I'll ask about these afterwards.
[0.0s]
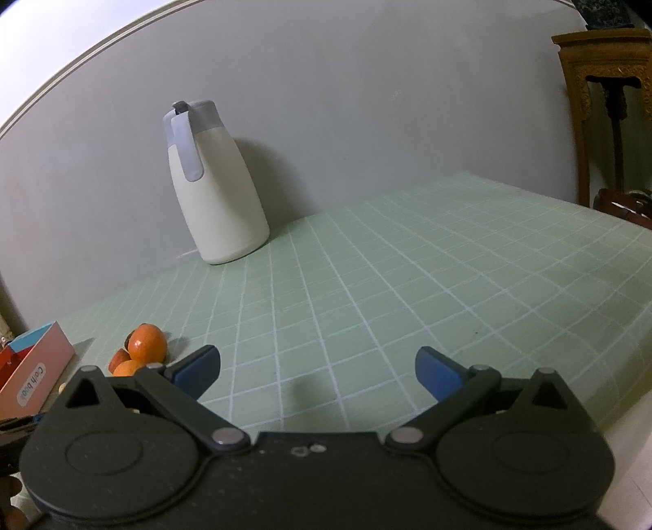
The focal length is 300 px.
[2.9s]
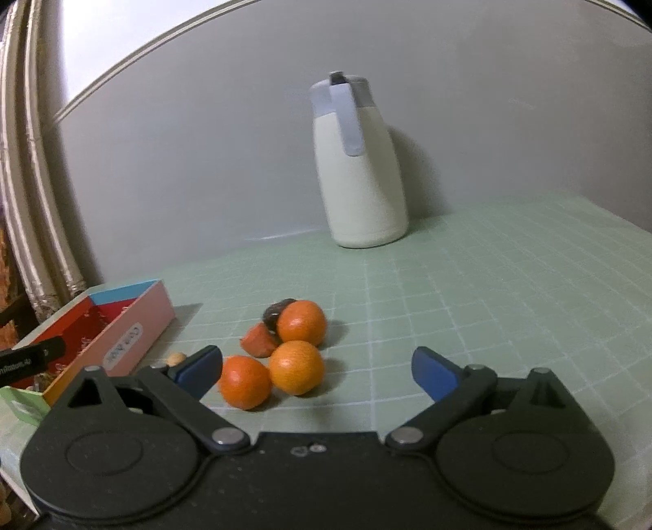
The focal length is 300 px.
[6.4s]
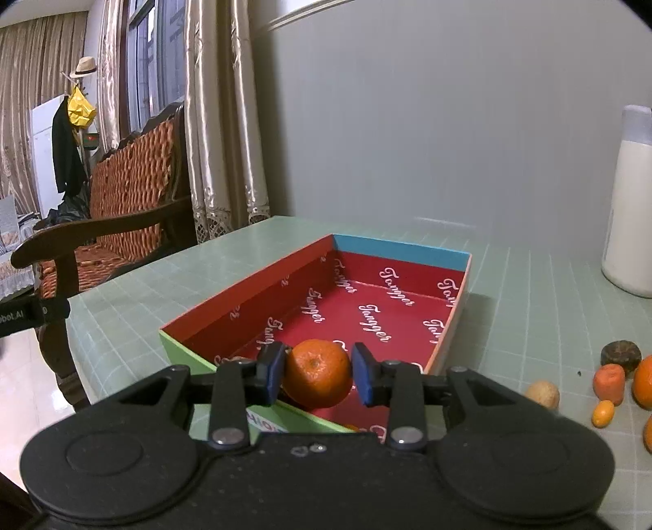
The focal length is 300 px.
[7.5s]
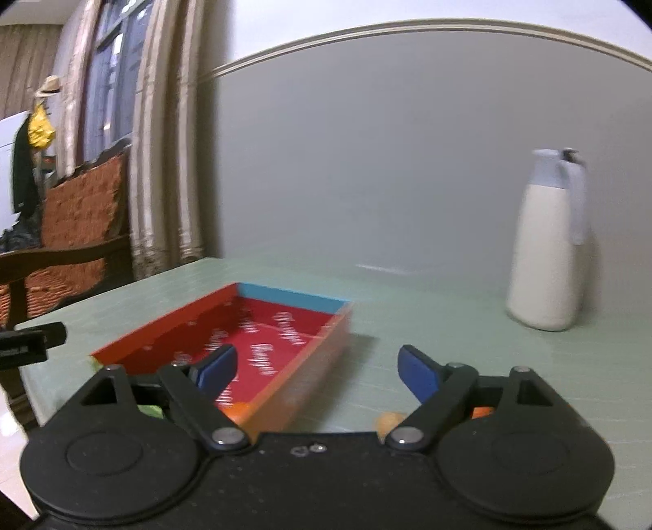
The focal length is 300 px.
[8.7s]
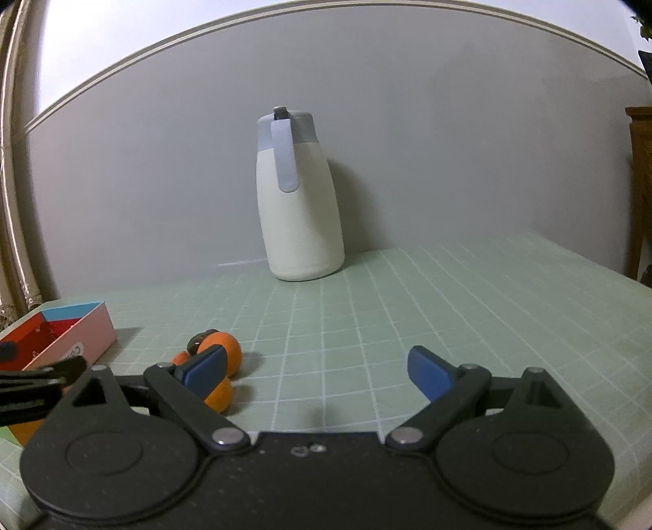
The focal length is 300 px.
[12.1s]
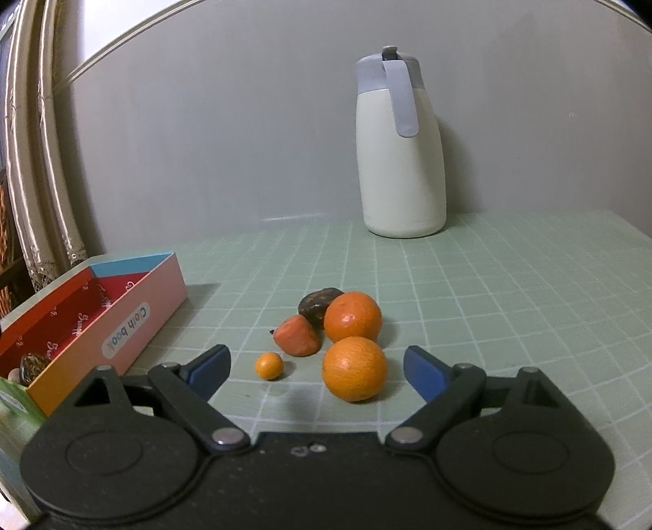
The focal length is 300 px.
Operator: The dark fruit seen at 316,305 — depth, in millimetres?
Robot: 243
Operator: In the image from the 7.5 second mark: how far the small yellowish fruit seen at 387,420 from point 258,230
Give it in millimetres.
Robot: 625
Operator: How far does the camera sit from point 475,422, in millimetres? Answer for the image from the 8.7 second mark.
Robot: 57
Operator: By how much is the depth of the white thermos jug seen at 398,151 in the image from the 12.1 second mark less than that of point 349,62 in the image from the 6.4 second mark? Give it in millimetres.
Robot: 178
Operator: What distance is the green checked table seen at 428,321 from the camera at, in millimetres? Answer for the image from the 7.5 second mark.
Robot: 423
